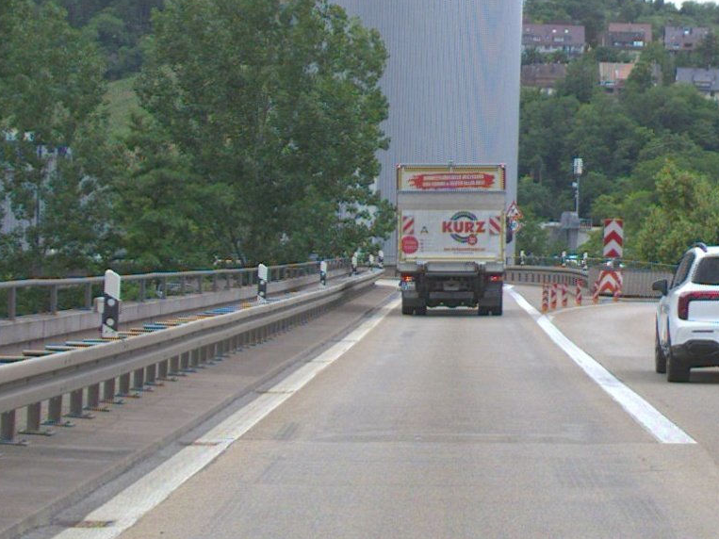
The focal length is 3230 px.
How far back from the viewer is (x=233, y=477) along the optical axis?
21.8 meters

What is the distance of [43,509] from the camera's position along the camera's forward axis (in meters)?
17.8

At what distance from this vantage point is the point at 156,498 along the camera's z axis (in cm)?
1978

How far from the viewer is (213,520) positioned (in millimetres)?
18211

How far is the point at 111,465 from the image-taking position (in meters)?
21.5

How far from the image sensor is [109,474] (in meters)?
20.5

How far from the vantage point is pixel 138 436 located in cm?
2512

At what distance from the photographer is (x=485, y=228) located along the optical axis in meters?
74.4
